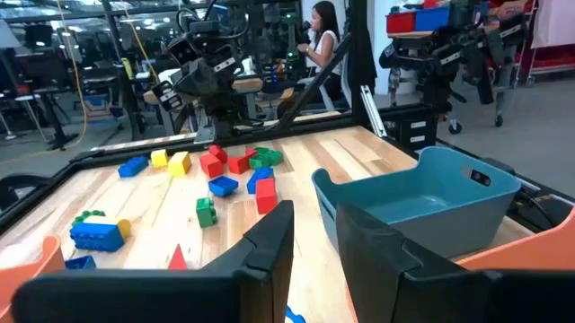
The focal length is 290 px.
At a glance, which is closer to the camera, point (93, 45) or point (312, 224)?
point (312, 224)

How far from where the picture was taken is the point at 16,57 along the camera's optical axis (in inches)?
103.98

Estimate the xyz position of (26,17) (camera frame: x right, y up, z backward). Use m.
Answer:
(-2.391, 1.332, -2.619)

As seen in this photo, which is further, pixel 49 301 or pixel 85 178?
pixel 85 178

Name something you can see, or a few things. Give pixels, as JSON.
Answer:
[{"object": "person", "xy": [320, 32]}]

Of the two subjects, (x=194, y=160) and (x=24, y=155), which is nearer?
(x=194, y=160)

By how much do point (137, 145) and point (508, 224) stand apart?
26.77 inches

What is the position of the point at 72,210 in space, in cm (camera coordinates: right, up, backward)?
(-33.3, -7.1, -44.0)

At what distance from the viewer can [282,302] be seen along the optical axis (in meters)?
0.065

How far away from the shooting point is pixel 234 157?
0.548 meters

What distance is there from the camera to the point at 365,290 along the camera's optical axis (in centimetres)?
7.7

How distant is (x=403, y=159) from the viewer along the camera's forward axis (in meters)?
0.472

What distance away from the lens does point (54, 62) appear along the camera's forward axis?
2717 mm

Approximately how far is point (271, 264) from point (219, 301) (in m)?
0.026

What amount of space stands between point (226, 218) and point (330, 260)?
152 millimetres

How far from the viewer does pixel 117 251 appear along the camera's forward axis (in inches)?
13.63

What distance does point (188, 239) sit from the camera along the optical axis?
35.2cm

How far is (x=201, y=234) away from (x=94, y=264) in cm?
12.1
